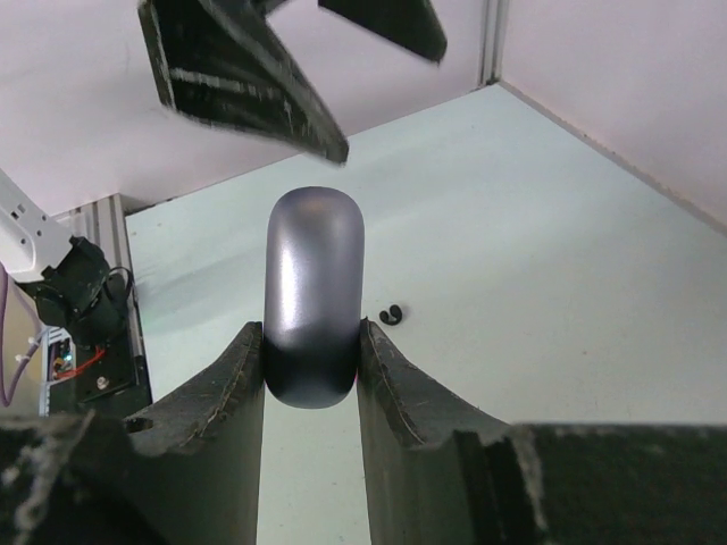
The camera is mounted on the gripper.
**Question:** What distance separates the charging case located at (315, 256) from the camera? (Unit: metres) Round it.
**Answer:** 0.12

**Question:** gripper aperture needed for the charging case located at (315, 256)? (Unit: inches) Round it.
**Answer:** 1

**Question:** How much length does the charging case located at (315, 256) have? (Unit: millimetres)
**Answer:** 58

